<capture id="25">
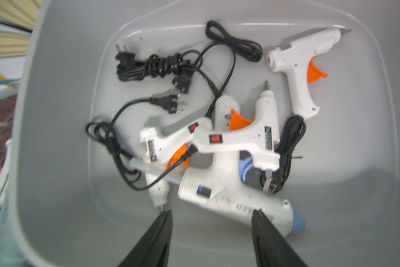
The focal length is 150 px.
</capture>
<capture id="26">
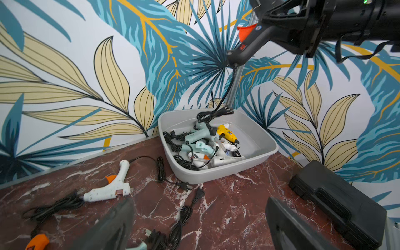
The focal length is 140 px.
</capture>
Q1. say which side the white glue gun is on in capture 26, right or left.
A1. Left.

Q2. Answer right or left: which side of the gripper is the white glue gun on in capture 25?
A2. Right.

